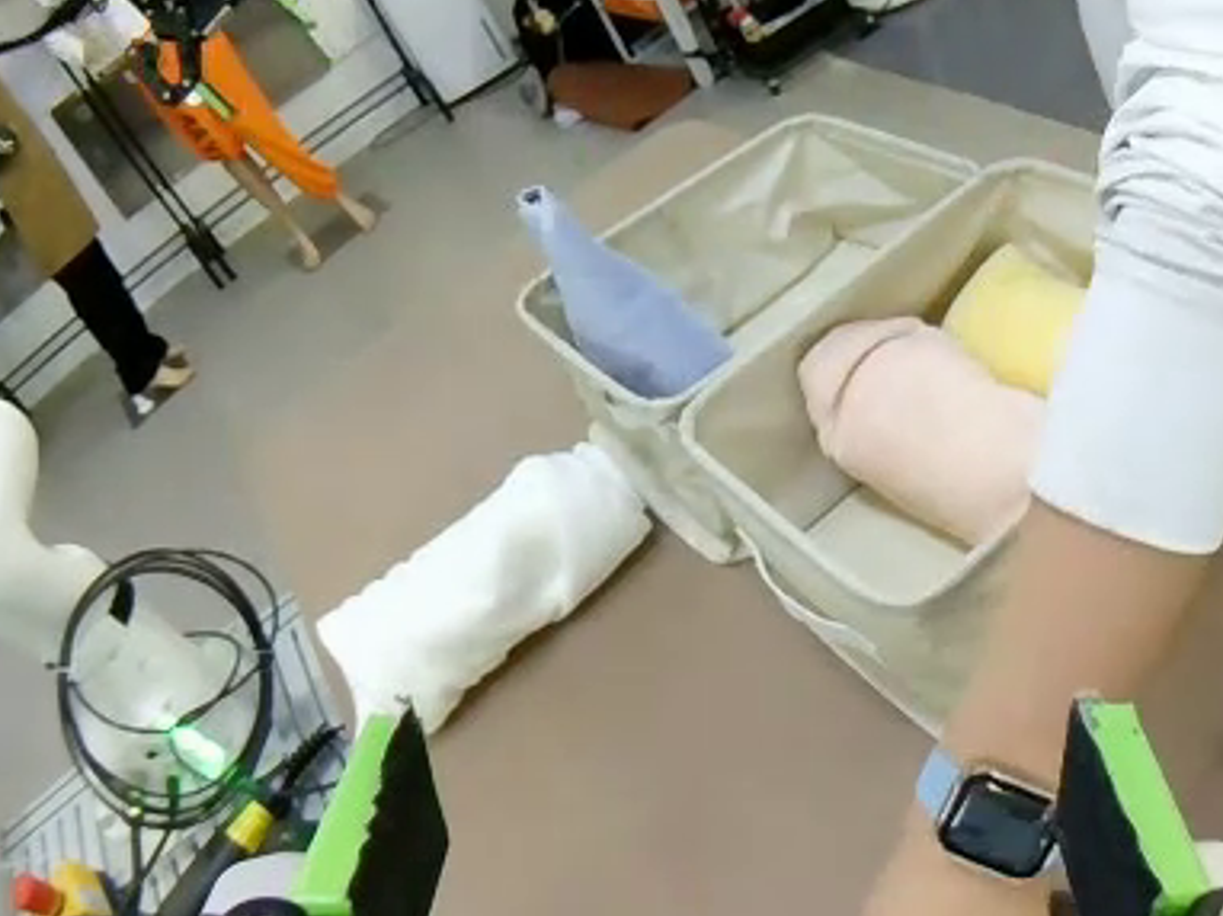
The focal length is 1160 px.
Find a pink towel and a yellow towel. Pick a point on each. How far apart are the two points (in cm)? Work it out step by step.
Pink towel: at (910, 414), depth ≈ 64.5 cm
Yellow towel: at (1010, 315), depth ≈ 66.0 cm
Offset in the image plane ≈ 8.3 cm
Depth offset = 66.0 - 64.5 = 1.5 cm
Total distance = √(offset in the image plane² + depth offset²) = √(8.3² + 1.5²) = 8.4 cm
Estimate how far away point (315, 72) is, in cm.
413.7
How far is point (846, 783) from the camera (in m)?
0.588
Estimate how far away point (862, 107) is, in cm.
296.8
